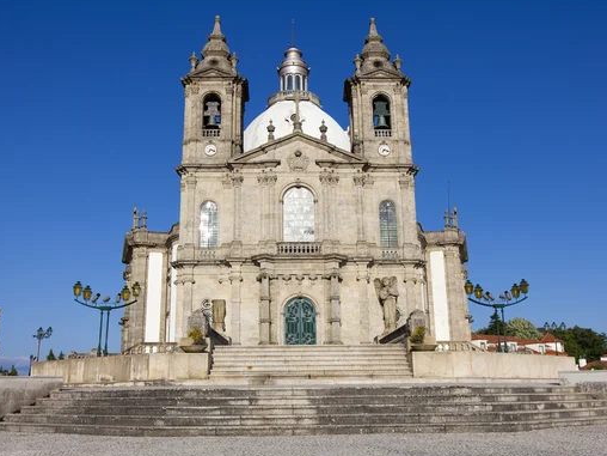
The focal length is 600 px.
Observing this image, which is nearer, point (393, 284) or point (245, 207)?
point (393, 284)

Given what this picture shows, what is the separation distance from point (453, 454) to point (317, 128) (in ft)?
140

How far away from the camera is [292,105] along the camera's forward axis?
51237 mm

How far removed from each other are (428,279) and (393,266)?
17.7 feet

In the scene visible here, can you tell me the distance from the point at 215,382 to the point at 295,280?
12.4m

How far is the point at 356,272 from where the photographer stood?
101ft

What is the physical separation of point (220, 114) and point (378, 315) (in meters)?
14.5

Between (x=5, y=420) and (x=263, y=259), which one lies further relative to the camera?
(x=263, y=259)

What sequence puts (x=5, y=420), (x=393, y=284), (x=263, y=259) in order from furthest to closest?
(x=263, y=259) > (x=393, y=284) > (x=5, y=420)

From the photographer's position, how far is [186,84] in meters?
34.7

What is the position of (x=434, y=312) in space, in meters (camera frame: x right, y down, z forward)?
(7.53, 4.88, 34.46)

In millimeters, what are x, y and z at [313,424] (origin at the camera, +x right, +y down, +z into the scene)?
(191, 3671, 11254)

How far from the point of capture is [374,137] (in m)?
33.9

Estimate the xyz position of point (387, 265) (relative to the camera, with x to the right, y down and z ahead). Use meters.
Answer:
(4.38, 1.92, 31.19)

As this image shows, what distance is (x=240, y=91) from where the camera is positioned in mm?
35119

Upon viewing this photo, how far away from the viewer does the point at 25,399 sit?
14.3 meters

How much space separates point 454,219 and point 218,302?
59.3 feet

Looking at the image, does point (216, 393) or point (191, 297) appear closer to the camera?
point (216, 393)

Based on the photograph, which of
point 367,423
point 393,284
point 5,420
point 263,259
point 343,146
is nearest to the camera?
point 367,423

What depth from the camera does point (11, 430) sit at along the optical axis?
1306 centimetres

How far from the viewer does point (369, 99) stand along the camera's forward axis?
3441 centimetres

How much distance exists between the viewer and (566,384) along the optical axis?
14481 millimetres

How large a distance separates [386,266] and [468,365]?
13520 mm
